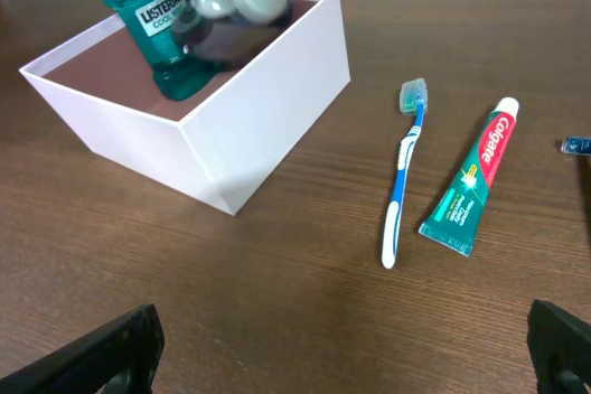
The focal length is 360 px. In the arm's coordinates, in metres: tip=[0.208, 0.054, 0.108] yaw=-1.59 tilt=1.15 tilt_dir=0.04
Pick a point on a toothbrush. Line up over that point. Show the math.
Toothbrush: at (414, 93)
Going straight down, the gripper lands: below the image
Offset right in the image ≈ 0.056 m
Offset up in the image ≈ 0.244 m
Image right, in the arm's axes = (cos(yaw), sin(yaw)) = (cos(-1.59), sin(-1.59)) = (-0.019, -1.000)
Image up, in the arm's axes = (-sin(yaw), cos(yaw)) = (1.000, -0.019)
Move = offset right × image right + offset up × image up = 0.056 × (-0.019, -1.000) + 0.244 × (1.000, -0.019) = (0.243, -0.061) m
Goal = tip + move = (0.208, 0.054) + (0.243, -0.061) = (0.451, -0.007) m
Length of the move = √(0.243² + (-0.061)²) = 0.251 m
Lined up before moving (within 0.02 m)? 0.251 ≥ 0.02, so no
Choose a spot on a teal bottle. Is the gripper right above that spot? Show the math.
Teal bottle: at (149, 9)
Going straight down, the gripper lands: below the image
Offset right in the image ≈ -0.173 m
Offset up in the image ≈ 0.299 m
Image right, in the arm's axes = (cos(yaw), sin(yaw)) = (cos(-1.59), sin(-1.59)) = (-0.019, -1.000)
Image up, in the arm's axes = (-sin(yaw), cos(yaw)) = (1.000, -0.019)
Move = offset right × image right + offset up × image up = -0.173 × (-0.019, -1.000) + 0.299 × (1.000, -0.019) = (0.302, 0.167) m
Goal = tip + move = (0.208, 0.054) + (0.302, 0.167) = (0.510, 0.221) m
Length of the move = √(0.302² + 0.167²) = 0.345 m
Lined up (within 0.02 m)? 0.345 ≥ 0.02, so no
